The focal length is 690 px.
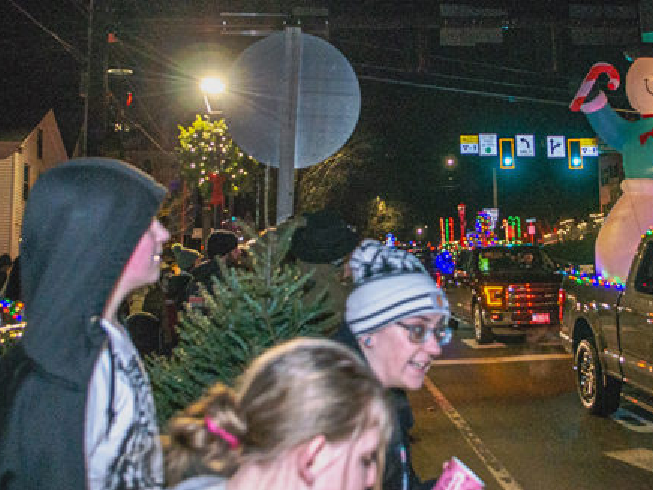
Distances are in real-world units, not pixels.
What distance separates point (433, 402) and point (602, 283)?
2.72 metres

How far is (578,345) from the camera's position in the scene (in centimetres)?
825

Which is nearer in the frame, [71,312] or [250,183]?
[71,312]

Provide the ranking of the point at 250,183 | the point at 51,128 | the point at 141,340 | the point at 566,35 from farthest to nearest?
the point at 51,128 → the point at 250,183 → the point at 566,35 → the point at 141,340

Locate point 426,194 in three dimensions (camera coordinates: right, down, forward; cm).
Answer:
(1079, -548, 7325)

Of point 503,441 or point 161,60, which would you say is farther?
point 161,60

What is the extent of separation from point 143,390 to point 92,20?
8.91 m

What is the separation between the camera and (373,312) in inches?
93.1

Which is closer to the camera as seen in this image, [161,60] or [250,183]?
[161,60]

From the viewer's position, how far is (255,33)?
986cm

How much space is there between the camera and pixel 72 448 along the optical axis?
157cm

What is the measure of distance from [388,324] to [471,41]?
8.57 meters

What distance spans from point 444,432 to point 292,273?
4921 mm

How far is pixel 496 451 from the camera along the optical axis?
21.2 ft

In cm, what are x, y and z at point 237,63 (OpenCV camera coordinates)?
(-53, -110, 428)

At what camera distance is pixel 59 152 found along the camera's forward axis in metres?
31.6

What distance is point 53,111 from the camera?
102 ft

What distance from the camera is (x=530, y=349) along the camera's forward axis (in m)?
13.0

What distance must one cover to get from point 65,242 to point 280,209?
2313mm

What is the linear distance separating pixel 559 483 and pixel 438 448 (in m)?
1.54

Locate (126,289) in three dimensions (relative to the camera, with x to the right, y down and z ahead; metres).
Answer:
(-0.53, 0.12, 1.93)

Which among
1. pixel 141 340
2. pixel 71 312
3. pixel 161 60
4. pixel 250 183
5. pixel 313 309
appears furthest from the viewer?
pixel 250 183

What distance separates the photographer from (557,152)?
70.8 feet
